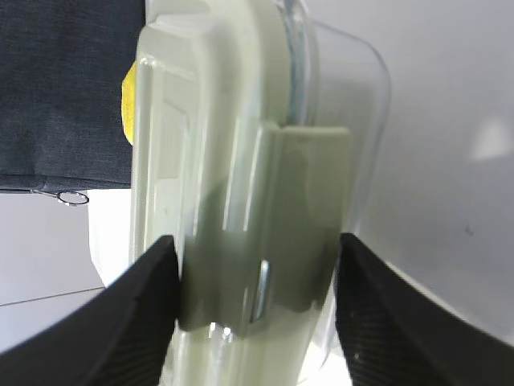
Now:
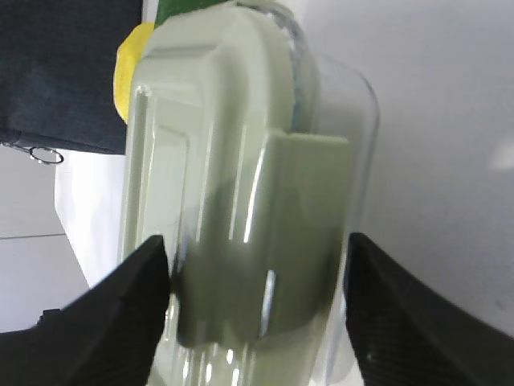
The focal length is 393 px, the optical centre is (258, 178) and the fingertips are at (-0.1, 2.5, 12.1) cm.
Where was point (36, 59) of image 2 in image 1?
[54, 106]
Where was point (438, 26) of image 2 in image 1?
out of view
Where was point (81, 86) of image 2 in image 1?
[97, 126]
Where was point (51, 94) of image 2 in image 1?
[71, 137]
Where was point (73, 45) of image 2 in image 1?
[86, 90]
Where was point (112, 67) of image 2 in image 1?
[120, 102]
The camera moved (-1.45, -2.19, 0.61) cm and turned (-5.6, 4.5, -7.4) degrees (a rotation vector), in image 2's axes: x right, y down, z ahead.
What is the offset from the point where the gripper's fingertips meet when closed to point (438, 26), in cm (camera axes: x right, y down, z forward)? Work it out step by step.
In image 1: out of view, so can't triangulate
Depth ≈ 11.2 cm
Right of the camera = (x - centre x) * depth / focal length = (438 - 258) * 11.2 / 393 = 5.1 cm
Down from the camera = (y - centre y) * depth / focal length = (26 - 178) * 11.2 / 393 = -4.3 cm
From the fingertips = (right, down, depth) - fingertips = (5.1, -4.3, 11.2) - (-0.1, 2.5, 12.1) = (5.2, -6.8, -0.9) cm
Would the fingertips close on that exact spot? no
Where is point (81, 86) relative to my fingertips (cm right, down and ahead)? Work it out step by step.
In image 1: (97, 126)
Lens distortion: small
Corrected for the turn = (97, 126) rotated by (5.6, -4.5, 7.4) degrees = (67, 60)
Disparity in y = 60 - 86 = -26 px
Pixels from centre = 60 - 178 = -118 px
Depth = (focal length * move down - pixels from centre * move ahead) / disparity = (393 * (-2.19) - (-118) * 0.61) / (-26) = (-860.67 - (-71.98)) / (-26) = -788.69 / (-26) = 30.3 cm
Right of the camera ≈ -13.5 cm
Down from the camera ≈ -7.0 cm
From the fingertips = (right, down, depth) - fingertips = (-13.5, -7.0, 30.3) - (-0.1, 2.5, 12.1) = (-13.4, -9.5, 18.2) cm
Would the fingertips close on that exact spot? no
